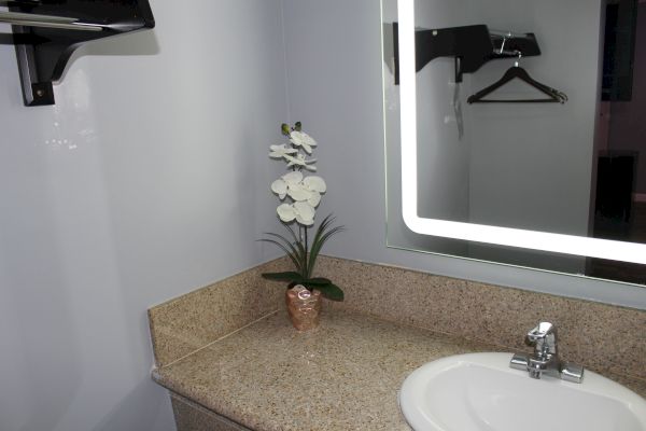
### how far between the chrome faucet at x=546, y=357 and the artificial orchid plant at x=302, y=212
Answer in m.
0.63

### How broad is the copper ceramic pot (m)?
0.08

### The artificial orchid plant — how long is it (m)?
0.38

